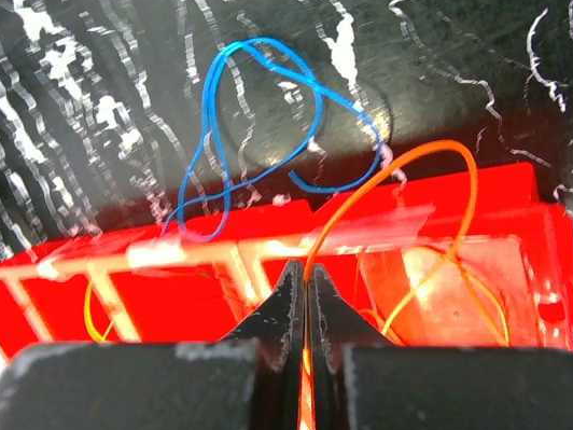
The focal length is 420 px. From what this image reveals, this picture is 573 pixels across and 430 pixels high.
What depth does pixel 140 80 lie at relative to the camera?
28.5cm

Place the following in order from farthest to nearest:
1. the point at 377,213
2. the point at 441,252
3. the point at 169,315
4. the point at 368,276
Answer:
the point at 169,315 → the point at 368,276 → the point at 441,252 → the point at 377,213

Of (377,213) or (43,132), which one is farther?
(43,132)

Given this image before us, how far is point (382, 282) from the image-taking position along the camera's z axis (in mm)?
244

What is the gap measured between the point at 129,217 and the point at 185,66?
0.487 ft

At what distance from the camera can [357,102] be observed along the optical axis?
212 millimetres

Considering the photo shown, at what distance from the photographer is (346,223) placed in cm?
15.6

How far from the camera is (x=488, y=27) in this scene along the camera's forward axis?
169mm

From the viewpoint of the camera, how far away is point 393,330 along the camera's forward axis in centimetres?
25.4

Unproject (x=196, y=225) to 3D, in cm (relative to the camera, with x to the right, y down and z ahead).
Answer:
(-6.3, 0.8, 30.0)

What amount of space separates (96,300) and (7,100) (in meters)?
0.190

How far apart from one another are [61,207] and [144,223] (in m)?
0.112

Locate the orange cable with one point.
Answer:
(444,146)

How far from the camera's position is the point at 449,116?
191 millimetres

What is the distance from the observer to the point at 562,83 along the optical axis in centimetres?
16.3

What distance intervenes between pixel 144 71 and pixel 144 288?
0.463 ft

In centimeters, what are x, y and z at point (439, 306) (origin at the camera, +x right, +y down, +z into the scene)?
(8.6, 5.1, 23.1)

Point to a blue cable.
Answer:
(269, 114)

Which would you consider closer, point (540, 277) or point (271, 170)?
point (540, 277)
